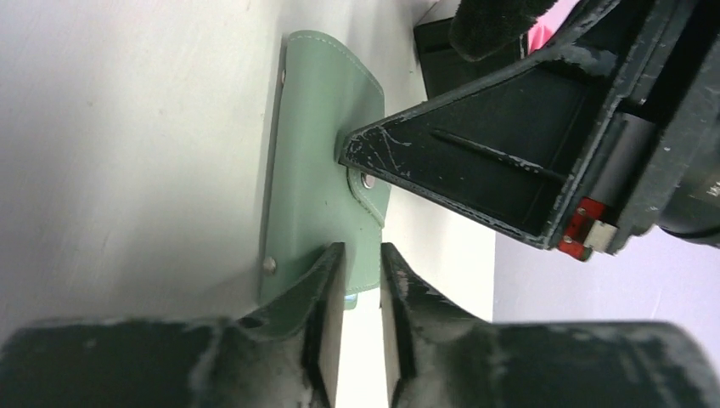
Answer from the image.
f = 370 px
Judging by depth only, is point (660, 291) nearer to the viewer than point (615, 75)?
No
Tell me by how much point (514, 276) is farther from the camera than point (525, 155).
59.4 cm behind.
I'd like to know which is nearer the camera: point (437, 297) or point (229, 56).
Point (437, 297) is nearer.
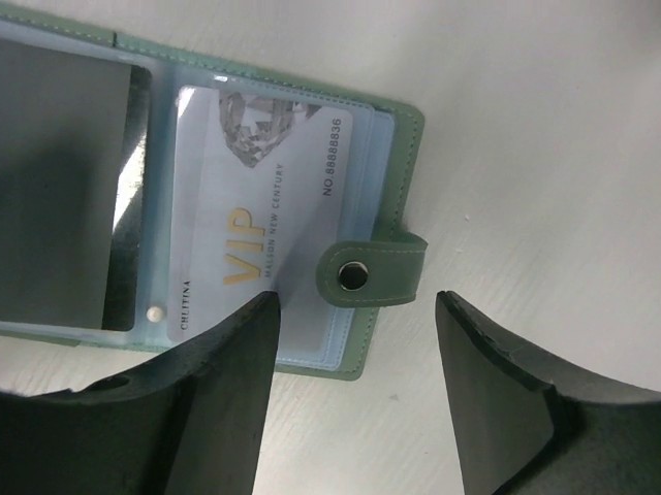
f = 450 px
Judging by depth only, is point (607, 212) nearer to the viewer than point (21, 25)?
No
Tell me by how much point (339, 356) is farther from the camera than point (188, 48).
2.5 cm behind.
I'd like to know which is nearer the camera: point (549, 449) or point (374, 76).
Point (549, 449) is nearer.
